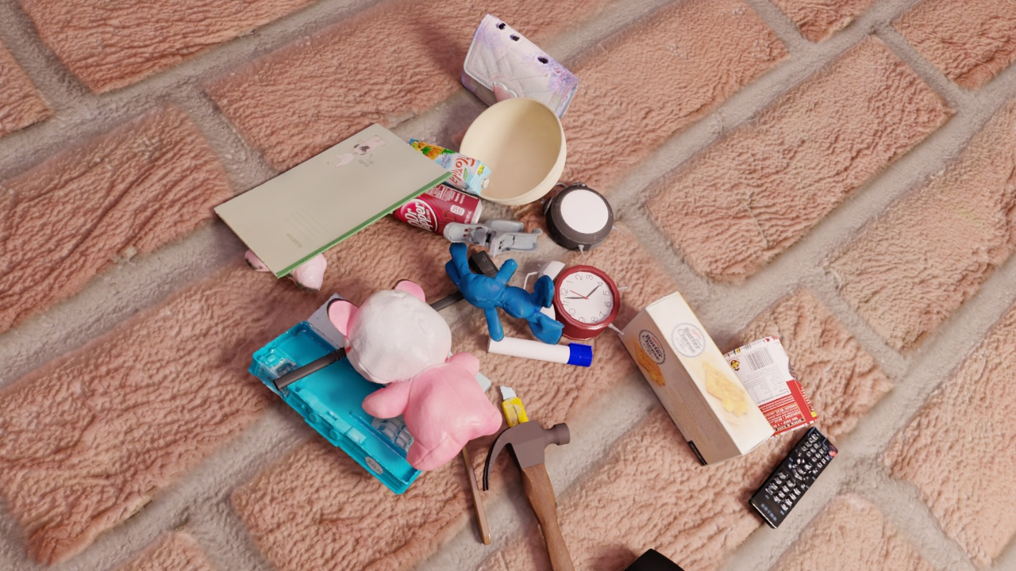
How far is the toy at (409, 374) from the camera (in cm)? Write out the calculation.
Opposite edges: (381, 290), (451, 459)
Physical size ~ 20.2 cm
Apparent size = sqrt((451 - 381)**2 + (459 - 290)**2) = 183 px
Focal length ~ 730 px
Depth = focal length * physical size / apparent size = 730 * 20.2 / 183 = 80.6 cm
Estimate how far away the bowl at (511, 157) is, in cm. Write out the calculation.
Opposite edges: (514, 97), (514, 205)
Physical size ~ 14.7 cm
Apparent size = 205 - 97 = 108 px
Depth = focal length * physical size / apparent size = 730 * 14.7 / 108 = 99.4 cm
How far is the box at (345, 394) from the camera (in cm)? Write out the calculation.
Opposite edges: (291, 327), (409, 487)
Physical size ~ 23.5 cm
Apparent size = sqrt((409 - 291)**2 + (487 - 327)**2) = 199 px
Depth = focal length * physical size / apparent size = 730 * 23.5 / 199 = 86.2 cm
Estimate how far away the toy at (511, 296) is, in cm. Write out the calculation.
Opposite edges: (451, 244), (557, 343)
Physical size ~ 17.7 cm
Apparent size = sqrt((557 - 451)**2 + (343 - 244)**2) = 145 px
Depth = focal length * physical size / apparent size = 730 * 17.7 / 145 = 89.1 cm
